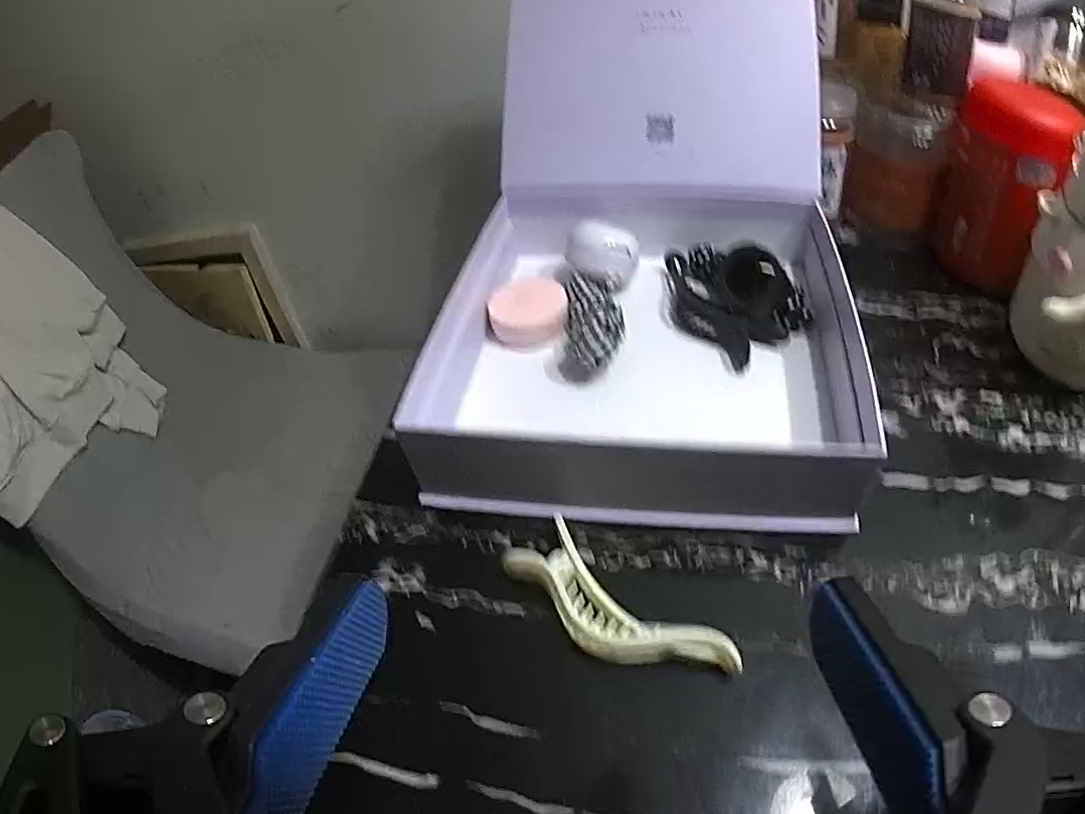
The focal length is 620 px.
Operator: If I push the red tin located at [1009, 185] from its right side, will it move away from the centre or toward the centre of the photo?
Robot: toward the centre
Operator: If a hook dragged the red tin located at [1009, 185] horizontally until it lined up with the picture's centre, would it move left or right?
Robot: left
